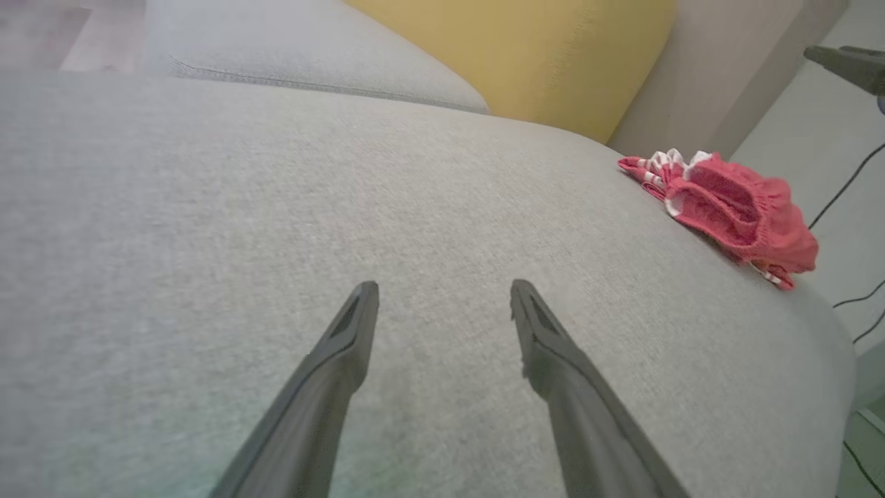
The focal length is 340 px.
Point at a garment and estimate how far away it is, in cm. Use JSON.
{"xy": [733, 203], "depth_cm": 30.2}
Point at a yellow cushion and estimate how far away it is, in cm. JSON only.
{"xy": [554, 56], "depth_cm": 61.0}
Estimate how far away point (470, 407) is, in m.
0.115
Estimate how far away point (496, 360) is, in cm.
13.2
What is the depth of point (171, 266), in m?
0.111
